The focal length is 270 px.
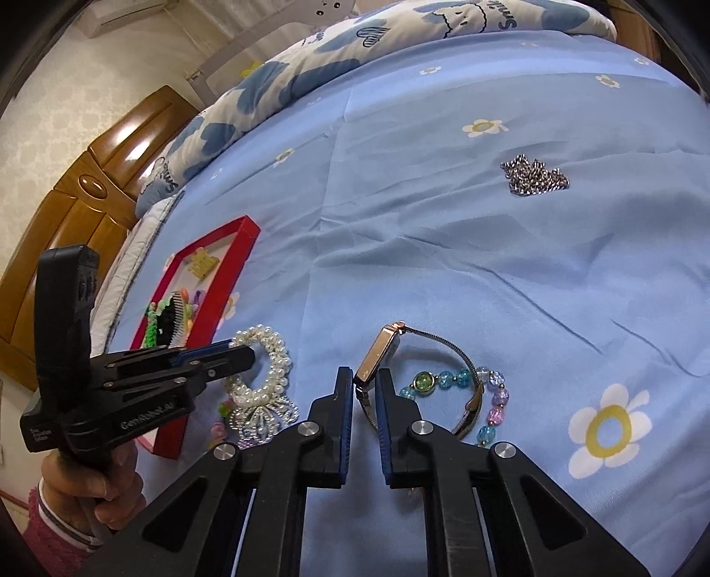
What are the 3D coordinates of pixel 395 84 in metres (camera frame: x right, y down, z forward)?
(0.065, -0.422, 0.394)

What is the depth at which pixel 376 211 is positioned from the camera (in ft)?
0.739

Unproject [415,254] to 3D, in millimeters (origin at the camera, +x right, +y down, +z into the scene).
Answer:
(36, -34, 180)

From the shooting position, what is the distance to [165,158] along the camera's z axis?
77.1 centimetres

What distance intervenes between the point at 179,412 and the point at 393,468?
0.113m

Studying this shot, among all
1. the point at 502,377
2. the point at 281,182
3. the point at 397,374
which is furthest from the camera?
the point at 281,182

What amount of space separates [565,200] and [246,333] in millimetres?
252

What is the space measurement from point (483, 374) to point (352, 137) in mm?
341

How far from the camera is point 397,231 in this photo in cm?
20.2

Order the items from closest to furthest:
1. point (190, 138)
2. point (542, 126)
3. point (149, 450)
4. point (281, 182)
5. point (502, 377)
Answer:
point (502, 377) < point (149, 450) < point (542, 126) < point (281, 182) < point (190, 138)

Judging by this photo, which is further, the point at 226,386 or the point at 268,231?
the point at 268,231

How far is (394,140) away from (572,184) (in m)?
0.204

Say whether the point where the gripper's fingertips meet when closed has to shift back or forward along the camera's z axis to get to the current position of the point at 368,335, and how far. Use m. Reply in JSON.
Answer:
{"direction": "forward", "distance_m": 0.037}

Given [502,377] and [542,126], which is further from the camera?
[542,126]

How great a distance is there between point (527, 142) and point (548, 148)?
0.071ft

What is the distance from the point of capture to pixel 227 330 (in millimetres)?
240

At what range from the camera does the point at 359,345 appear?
16.5cm

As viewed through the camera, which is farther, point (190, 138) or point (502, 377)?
point (190, 138)

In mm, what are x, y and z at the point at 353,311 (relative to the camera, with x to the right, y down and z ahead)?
(-5, 4, 181)

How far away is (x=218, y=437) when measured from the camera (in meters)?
0.169

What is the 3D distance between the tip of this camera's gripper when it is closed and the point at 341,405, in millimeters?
37

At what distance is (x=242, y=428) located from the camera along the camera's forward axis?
0.527ft

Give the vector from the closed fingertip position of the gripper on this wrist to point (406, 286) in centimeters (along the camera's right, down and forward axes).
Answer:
(2.8, -4.8, 4.2)

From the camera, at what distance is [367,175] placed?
0.260 meters

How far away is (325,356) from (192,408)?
0.090m

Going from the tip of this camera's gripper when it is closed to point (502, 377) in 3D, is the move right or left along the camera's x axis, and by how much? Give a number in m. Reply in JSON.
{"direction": "right", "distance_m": 0.067}

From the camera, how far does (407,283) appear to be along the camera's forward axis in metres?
0.172
